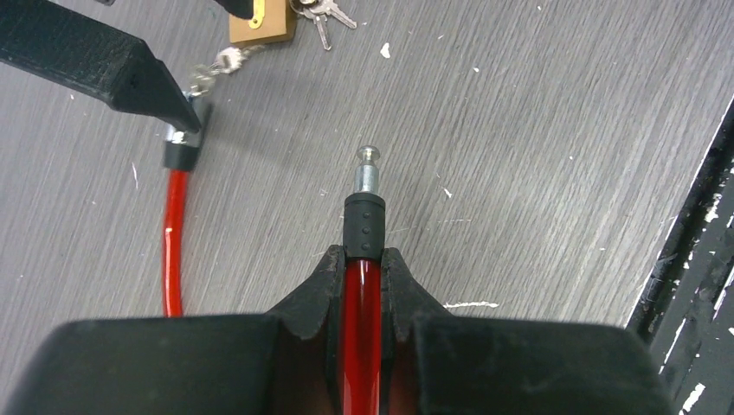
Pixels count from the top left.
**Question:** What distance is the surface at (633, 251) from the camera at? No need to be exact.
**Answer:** 196 millimetres.

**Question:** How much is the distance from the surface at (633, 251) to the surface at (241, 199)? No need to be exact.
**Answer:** 254 millimetres.

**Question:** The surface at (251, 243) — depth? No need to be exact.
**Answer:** 278 millimetres.

